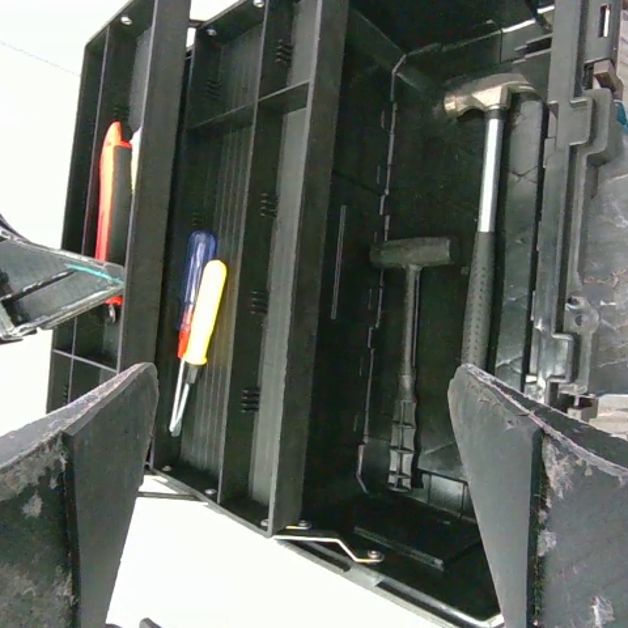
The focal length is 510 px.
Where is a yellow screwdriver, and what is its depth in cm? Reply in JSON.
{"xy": [213, 278], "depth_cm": 39.5}
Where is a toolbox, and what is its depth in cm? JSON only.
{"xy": [301, 104], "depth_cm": 34.6}
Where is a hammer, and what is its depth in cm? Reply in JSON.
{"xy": [487, 94], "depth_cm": 37.7}
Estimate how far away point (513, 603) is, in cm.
10.6
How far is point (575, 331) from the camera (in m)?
0.249
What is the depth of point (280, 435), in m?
0.312
